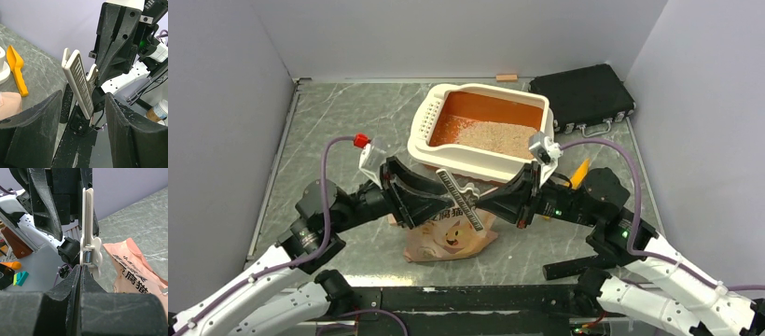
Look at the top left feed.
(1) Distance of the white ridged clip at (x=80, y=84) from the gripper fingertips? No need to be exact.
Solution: 13 millimeters
